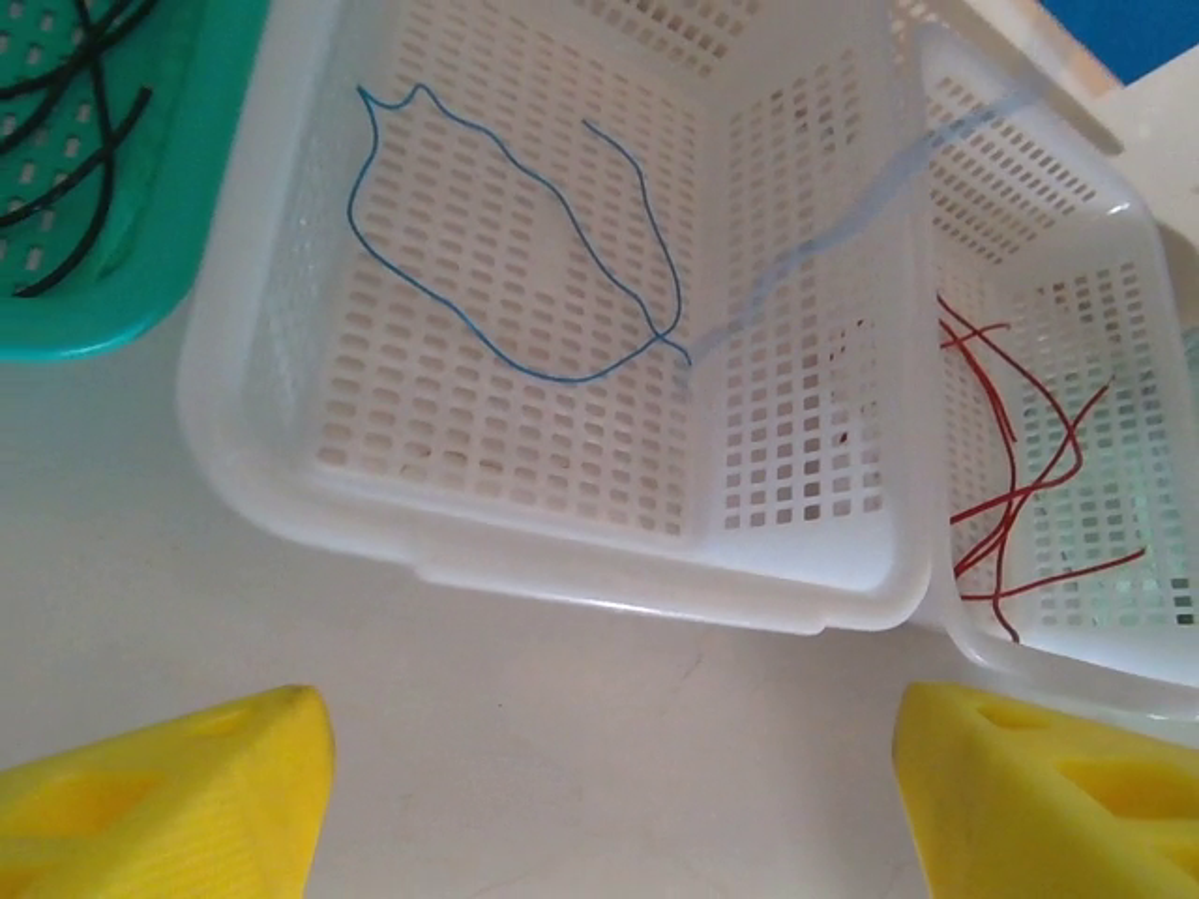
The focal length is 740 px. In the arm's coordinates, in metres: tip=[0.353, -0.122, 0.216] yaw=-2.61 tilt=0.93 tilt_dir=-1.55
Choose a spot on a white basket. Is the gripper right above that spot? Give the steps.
White basket: at (347, 411)
Going straight down, the gripper lands at: (298, 710)
Offset right in the picture: about 0.003 m
Offset up in the picture: about 0.108 m
Picture right, in the arm's axes = (cos(yaw), sin(yaw)) = (cos(-2.61), sin(-2.61)) = (-0.862, -0.507)
Picture up, in the arm's axes = (-sin(yaw), cos(yaw)) = (0.507, -0.862)
Move = offset right * picture right + offset up * picture up = 0.003 * (-0.862, -0.507) + 0.108 * (0.507, -0.862) = (0.052, -0.095) m
New position = tip + move = (0.353, -0.122) + (0.052, -0.095) = (0.405, -0.217) m
Distance to move = sqrt(0.052^2 + (-0.095)^2) = 0.108 m
Lined up (within 0.02 m)? 0.108 >= 0.02, so no
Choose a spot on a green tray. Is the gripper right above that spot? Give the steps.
Green tray: at (193, 47)
Going straight down, the gripper lands at: (298, 710)
Offset right in the picture: about -0.066 m
Offset up in the picture: about 0.160 m
Picture right, in the arm's axes = (cos(yaw), sin(yaw)) = (cos(-2.61), sin(-2.61)) = (-0.862, -0.507)
Picture up, in the arm's axes = (-sin(yaw), cos(yaw)) = (0.507, -0.862)
Move = offset right * picture right + offset up * picture up = -0.066 * (-0.862, -0.507) + 0.160 * (0.507, -0.862) = (0.138, -0.104) m
New position = tip + move = (0.353, -0.122) + (0.138, -0.104) = (0.491, -0.226) m
Distance to move = sqrt(0.138^2 + (-0.104)^2) = 0.173 m
Lined up (within 0.02 m)? 0.173 >= 0.02, so no
